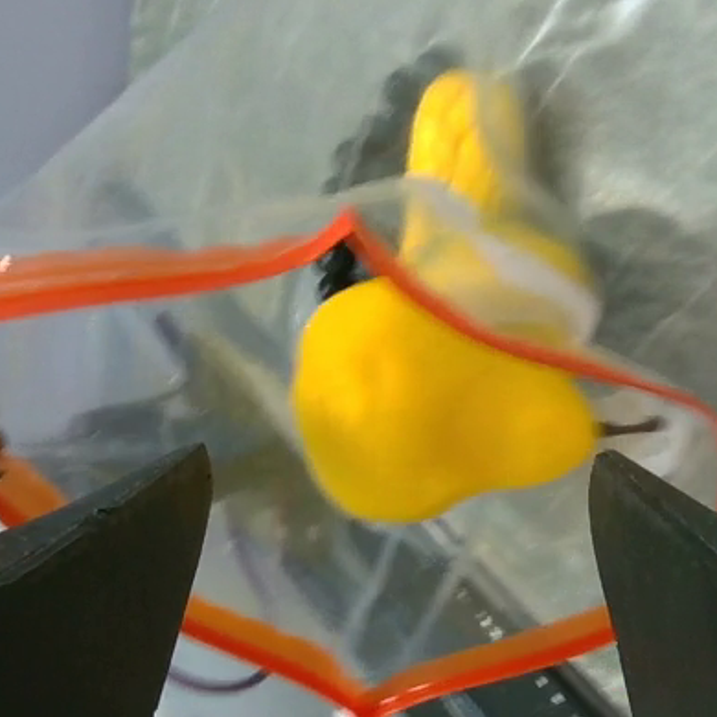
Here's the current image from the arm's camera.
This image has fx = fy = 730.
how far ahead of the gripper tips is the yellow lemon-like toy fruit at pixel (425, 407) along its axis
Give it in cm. Depth-wise, along the approach, the yellow lemon-like toy fruit at pixel (425, 407) lies in front of the fingers by 5.1 cm.
